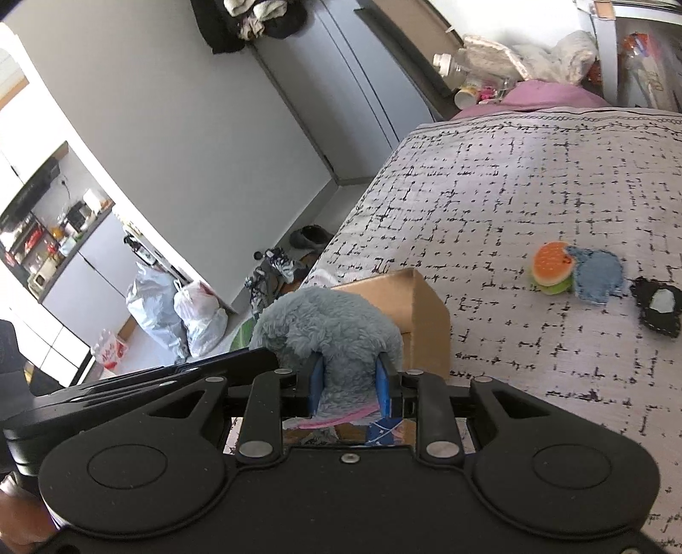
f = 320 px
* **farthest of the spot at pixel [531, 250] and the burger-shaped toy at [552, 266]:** spot at pixel [531, 250]
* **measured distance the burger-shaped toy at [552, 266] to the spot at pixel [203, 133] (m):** 1.38
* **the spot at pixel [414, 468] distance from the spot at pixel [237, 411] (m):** 0.06
